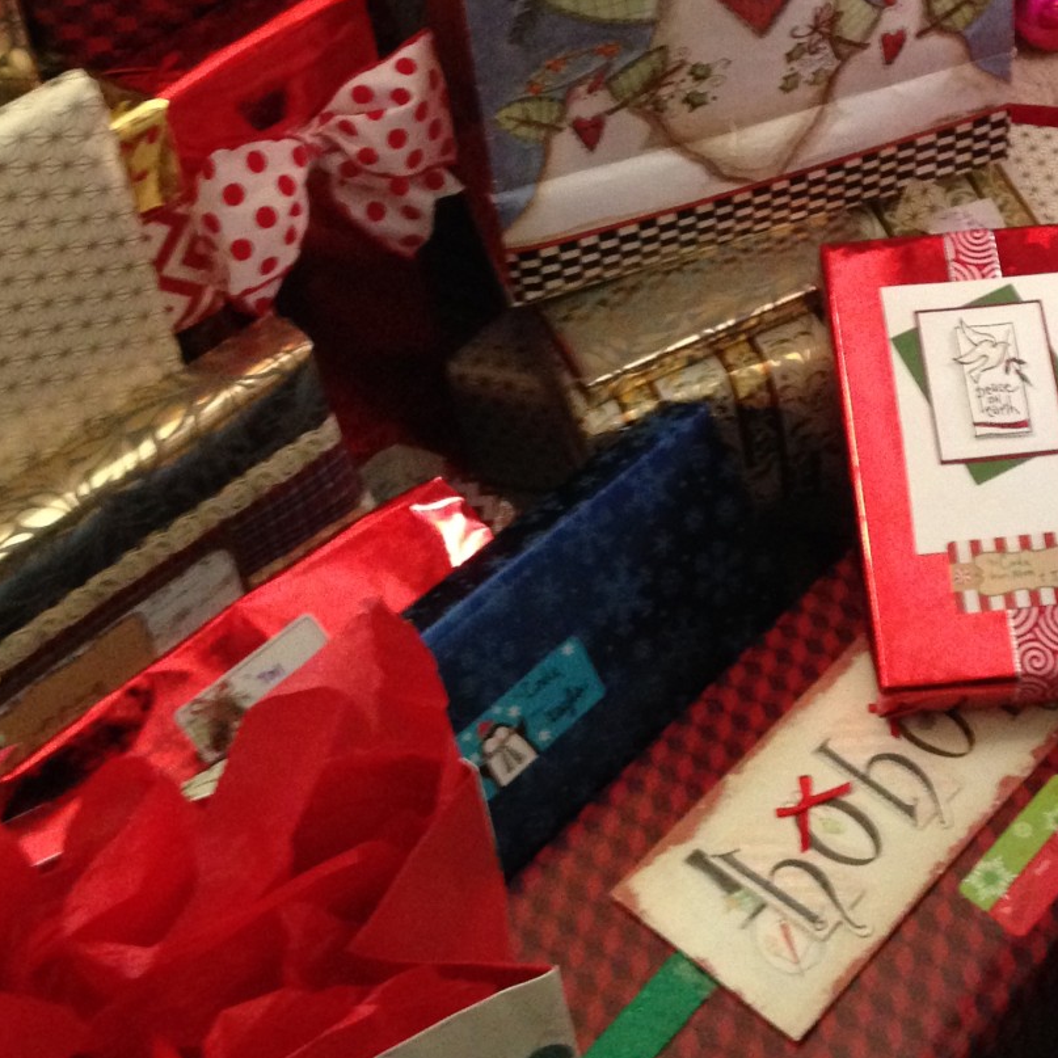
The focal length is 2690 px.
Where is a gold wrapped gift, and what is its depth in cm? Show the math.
Position in the image: (691, 358)
Edge pixels: (464, 433), (1031, 220)
Span in the image = √((1031 - 464)² + (433 - 220)²) = 606 px
Real span ≈ 25.5 cm
Depth = focal length · real span / span in the image = 2690 · 25.5 / 606 = 113.2 cm
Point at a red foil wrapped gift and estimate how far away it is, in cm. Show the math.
Position in the image: (1002, 466)
Edge pixels: (951, 235), (1049, 698)
Span in the image = √((1049 - 951)² + (698 - 235)²) = 473 px
Real span ≈ 18.5 cm
Depth = focal length · real span / span in the image = 2690 · 18.5 / 473 = 105.2 cm
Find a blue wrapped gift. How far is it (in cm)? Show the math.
Position in the image: (606, 619)
Edge pixels: (479, 775), (733, 459)
Span in the image = √((733 - 479)² + (775 - 459)²) = 405 px
Real span ≈ 15.6 cm
Depth = focal length · real span / span in the image = 2690 · 15.6 / 405 = 103.6 cm
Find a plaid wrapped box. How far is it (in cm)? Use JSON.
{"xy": [934, 978], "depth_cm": 95.7}
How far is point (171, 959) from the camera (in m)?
0.753
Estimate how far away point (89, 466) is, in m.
0.980
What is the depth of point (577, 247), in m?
1.111
